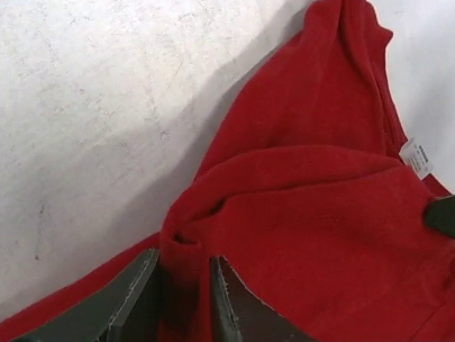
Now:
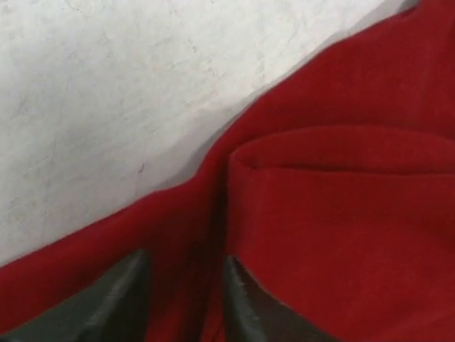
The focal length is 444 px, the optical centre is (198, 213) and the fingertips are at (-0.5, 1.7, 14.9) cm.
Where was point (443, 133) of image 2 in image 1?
[336, 140]
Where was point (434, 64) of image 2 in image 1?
[318, 81]
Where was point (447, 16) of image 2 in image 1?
[329, 38]
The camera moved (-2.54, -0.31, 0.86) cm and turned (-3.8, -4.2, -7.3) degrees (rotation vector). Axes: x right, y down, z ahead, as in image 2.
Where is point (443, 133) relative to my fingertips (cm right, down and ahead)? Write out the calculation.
Same point in image 1: (336, 140)
Lens distortion: small
Without the rotation = (336, 140) rotated by (3.8, 4.2, 7.3) degrees = (385, 128)
Parallax in x = 385 - 443 = -58 px
Pixels from centre = 385 - 198 = 187 px
Depth = (focal length * move right - pixels from centre * move ahead) / parallax = (444 * (-2.54) - 187 * 0.86) / (-58) = (-1127.76 - 160.82) / (-58) = -1288.58 / (-58) = 22.2 cm
Right of the camera = (x - centre x) * depth / focal length = (443 - 198) * 22.2 / 444 = 12.2 cm
Down from the camera = (y - centre y) * depth / focal length = (133 - 213) * 22.2 / 444 = -4.0 cm
Offset = (right, down, depth) - fingertips = (12.2, -4.0, 22.2) - (-0.5, 1.7, 14.9) = (12.7, -5.7, 7.3) cm
Is that point where the fingertips would close? no
